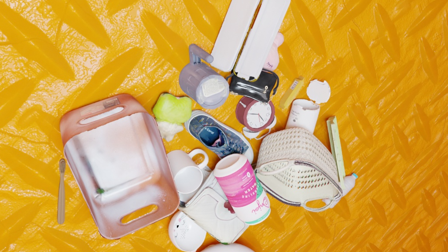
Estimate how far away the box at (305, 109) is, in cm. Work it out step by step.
Endpoints: (317, 79), (294, 127)
Physical size ≈ 14.1 cm
Size in pixels = √((317 - 294)² + (127 - 79)²) = 53 px
Focal length ≈ 400 px
Distance = focal length × physical size / size in pixels = 400 × 14.1 / 53 = 106.4 cm
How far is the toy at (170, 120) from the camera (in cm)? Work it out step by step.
Endpoints: (169, 93), (169, 141)
Physical size ≈ 11.2 cm
Size in pixels = 141 - 93 = 48 px
Distance = focal length × physical size / size in pixels = 400 × 11.2 / 48 = 93.3 cm
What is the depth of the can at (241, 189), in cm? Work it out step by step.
Endpoints: (224, 157), (259, 223)
Physical size ≈ 18.0 cm
Size in pixels = √((259 - 224)² + (223 - 157)²) = 75 px
Distance = focal length × physical size / size in pixels = 400 × 18.0 / 75 = 96.0 cm
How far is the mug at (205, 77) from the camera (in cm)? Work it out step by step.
Endpoints: (183, 66), (226, 100)
Physical size ≈ 11.9 cm
Size in pixels = √((226 - 183)² + (100 - 66)²) = 55 px
Distance = focal length × physical size / size in pixels = 400 × 11.9 / 55 = 86.5 cm
